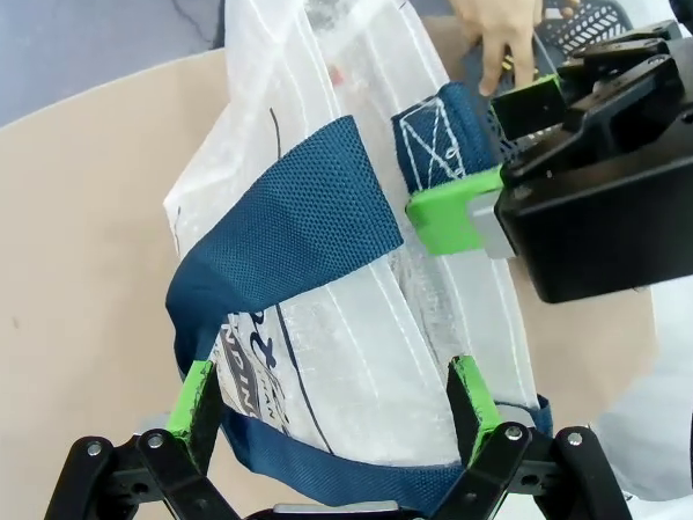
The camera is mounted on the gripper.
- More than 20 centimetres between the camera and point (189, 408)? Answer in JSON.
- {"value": false}
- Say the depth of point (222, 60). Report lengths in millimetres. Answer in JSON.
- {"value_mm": 392}
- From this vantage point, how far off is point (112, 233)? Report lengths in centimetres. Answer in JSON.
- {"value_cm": 35.0}
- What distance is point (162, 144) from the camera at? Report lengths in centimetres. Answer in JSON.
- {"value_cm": 36.9}
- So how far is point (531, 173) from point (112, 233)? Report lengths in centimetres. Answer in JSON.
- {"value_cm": 36.5}
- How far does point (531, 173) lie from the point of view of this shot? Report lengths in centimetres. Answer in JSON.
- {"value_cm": 9.8}
